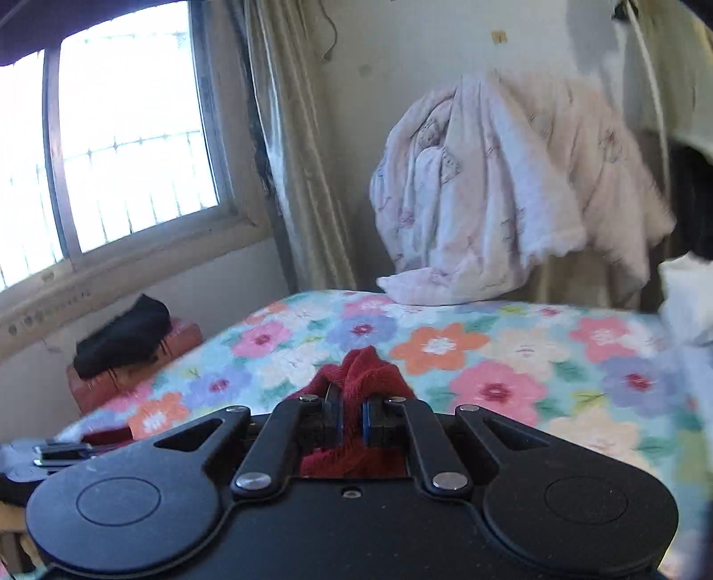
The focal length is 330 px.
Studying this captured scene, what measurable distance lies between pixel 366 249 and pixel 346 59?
960 mm

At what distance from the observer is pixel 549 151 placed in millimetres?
664

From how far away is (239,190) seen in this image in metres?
1.283

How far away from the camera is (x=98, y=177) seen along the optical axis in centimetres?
91.3

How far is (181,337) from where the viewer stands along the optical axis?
0.844 metres

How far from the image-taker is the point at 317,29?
1.220m

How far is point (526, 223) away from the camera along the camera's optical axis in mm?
670

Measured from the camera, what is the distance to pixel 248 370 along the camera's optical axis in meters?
0.688

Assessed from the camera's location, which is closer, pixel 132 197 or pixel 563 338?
pixel 563 338

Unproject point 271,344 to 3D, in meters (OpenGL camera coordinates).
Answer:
(-0.195, -0.082, -0.788)

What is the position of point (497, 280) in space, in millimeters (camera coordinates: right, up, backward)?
(356, 74, -751)

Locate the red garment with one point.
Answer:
(366, 370)

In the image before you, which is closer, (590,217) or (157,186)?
(590,217)

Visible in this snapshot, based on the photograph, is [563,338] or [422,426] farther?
[563,338]

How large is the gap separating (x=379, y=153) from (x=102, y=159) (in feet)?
3.883

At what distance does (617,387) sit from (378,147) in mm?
1318

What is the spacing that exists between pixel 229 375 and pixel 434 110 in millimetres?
945

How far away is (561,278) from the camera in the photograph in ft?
2.741

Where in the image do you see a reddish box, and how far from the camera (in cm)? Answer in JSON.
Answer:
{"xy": [92, 392], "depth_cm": 62.4}
